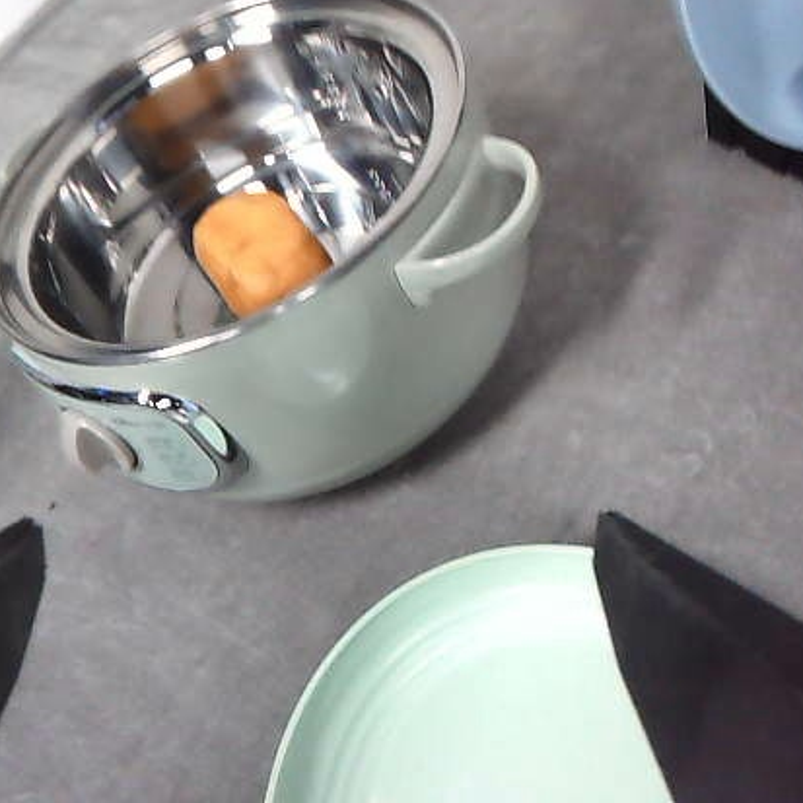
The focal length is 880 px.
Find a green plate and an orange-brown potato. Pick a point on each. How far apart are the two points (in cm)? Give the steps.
Green plate: pixel (473, 687), depth: about 33.7 cm
Orange-brown potato: pixel (257, 249), depth: about 40.3 cm
Gap across the image: about 19.4 cm
Depth gap = 40.3 - 33.7 = 6.6 cm
Distance = sqrt(gap across the image^2 + depth gap^2) = sqrt(19.4^2 + 6.6^2) = 20.5 cm
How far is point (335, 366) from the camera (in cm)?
33.9
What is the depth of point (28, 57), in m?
0.852
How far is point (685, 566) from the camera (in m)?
0.108
